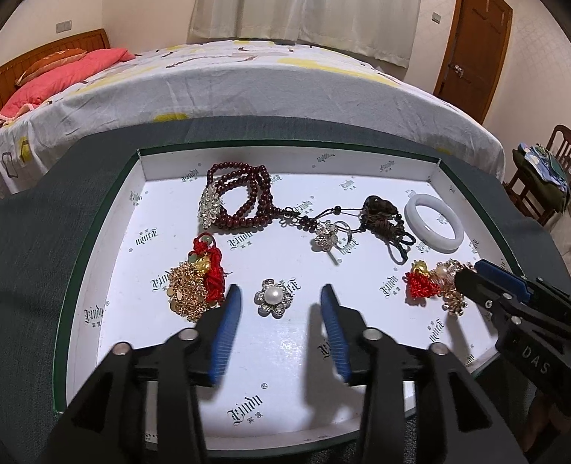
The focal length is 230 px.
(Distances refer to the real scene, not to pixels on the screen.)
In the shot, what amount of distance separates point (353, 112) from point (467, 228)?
285mm

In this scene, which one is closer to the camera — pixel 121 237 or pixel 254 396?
pixel 254 396

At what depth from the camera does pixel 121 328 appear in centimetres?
10.4

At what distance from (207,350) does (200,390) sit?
4.5 cm

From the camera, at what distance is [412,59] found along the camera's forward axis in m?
1.287

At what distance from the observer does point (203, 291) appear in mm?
118

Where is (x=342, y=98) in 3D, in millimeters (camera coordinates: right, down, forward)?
(102, -238, 356)

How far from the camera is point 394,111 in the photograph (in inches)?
14.37

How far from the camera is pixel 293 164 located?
20.9 cm

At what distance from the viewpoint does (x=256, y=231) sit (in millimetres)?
165

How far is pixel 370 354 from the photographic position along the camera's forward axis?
7.1 cm

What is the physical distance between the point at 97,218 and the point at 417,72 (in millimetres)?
2223

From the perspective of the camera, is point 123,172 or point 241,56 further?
point 241,56

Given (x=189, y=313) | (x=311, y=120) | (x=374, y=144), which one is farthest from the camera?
(x=311, y=120)

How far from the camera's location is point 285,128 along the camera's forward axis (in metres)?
0.325

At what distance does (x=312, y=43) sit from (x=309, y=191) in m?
1.681

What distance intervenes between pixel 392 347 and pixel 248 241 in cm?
11.5

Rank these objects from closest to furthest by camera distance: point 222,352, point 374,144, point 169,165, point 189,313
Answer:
point 222,352 < point 189,313 < point 169,165 < point 374,144

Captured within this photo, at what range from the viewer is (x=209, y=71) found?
1.066 feet

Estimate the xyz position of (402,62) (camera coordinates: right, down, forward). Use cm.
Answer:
(93.0, -133.9, 129.7)

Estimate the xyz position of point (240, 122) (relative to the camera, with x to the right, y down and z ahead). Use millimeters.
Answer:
(-71, -174, 334)

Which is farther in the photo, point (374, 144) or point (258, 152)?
point (374, 144)

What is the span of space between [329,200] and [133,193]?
6.70 inches
